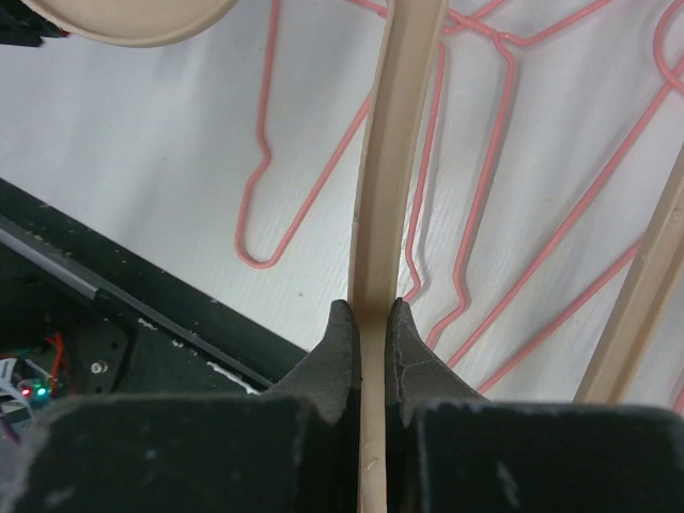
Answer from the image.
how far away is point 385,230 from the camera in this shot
0.123 m.
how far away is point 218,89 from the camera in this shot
0.334 m.
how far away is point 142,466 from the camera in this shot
0.032 m.
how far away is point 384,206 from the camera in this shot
0.121 m.
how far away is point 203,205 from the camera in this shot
0.343 m.
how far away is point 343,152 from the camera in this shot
0.300 m.
